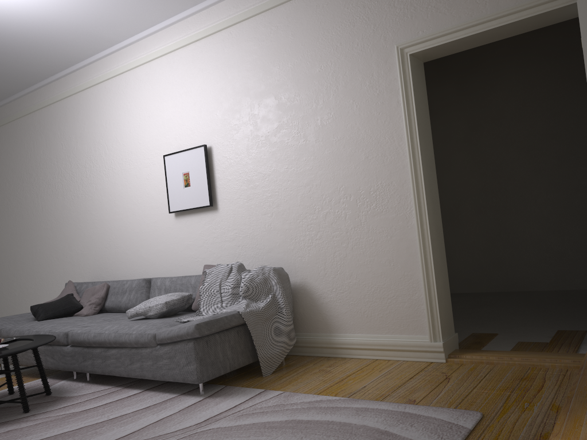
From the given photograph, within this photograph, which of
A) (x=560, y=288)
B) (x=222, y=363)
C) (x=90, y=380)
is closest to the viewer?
(x=222, y=363)

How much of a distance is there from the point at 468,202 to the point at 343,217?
337cm

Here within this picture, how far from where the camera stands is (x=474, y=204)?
22.1 feet

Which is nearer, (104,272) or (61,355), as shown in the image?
(61,355)

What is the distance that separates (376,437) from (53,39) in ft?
15.9

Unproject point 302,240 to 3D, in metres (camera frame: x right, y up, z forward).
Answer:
(-0.09, -0.17, 4.17)

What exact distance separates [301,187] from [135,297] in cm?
198

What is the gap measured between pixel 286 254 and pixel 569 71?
4.26m

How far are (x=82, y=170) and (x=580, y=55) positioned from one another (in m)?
5.97

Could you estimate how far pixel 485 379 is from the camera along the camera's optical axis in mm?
3064

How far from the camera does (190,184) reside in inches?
189

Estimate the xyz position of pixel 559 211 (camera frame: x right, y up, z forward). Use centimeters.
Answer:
(298, 11, 616)

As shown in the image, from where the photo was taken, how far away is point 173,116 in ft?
16.3

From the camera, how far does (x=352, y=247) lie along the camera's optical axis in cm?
391

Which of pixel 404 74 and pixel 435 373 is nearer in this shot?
pixel 435 373

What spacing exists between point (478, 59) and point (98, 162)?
4882 mm

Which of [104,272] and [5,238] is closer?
[104,272]

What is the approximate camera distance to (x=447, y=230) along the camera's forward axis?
694 cm

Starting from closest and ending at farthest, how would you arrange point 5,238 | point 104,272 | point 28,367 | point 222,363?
1. point 222,363
2. point 28,367
3. point 104,272
4. point 5,238

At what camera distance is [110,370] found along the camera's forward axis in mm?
3767

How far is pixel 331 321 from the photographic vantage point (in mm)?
4044

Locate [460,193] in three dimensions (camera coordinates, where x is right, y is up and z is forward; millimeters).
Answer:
(1971, 366, 6820)

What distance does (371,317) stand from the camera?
3.84m
